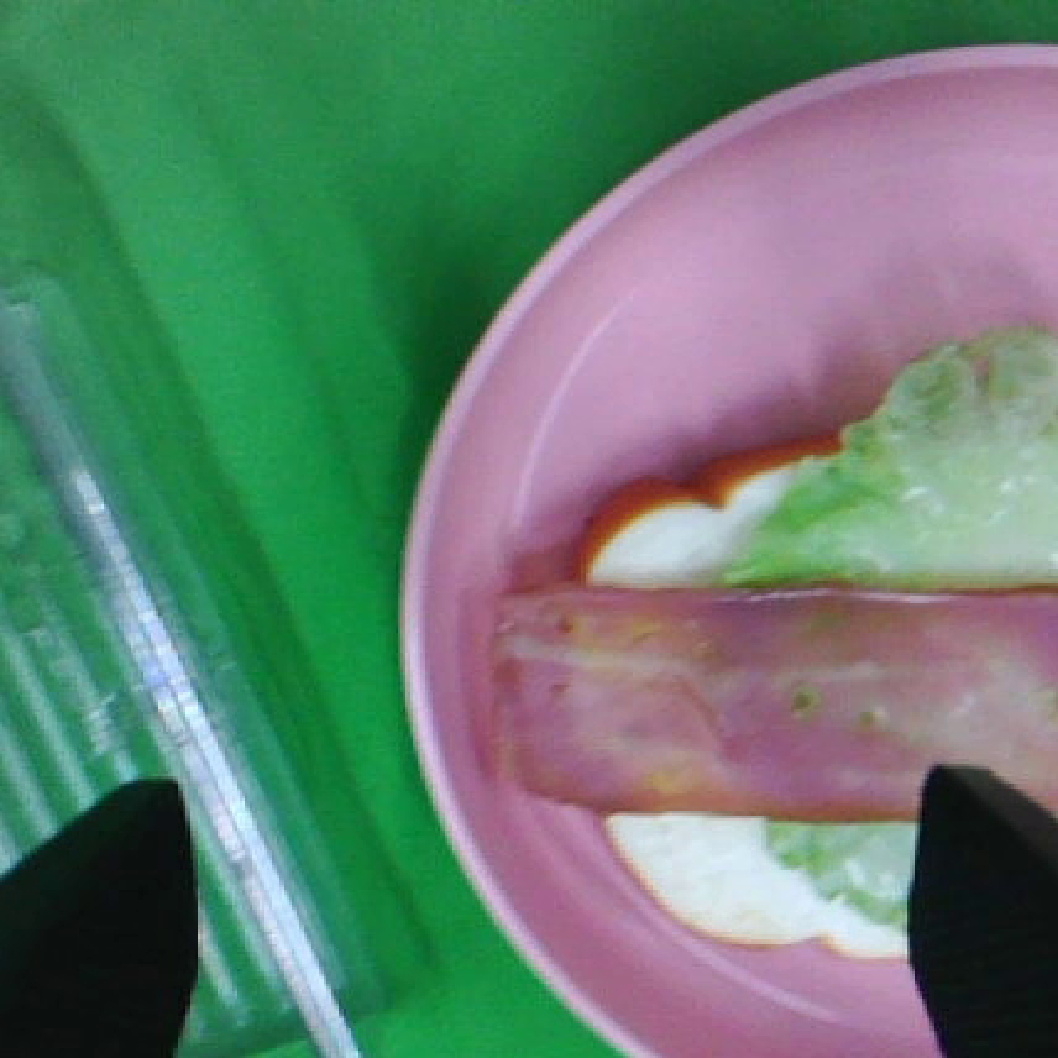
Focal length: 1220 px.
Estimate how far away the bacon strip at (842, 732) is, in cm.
22.6
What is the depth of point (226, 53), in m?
0.24
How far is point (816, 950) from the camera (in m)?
0.25
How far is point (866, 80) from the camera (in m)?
0.20
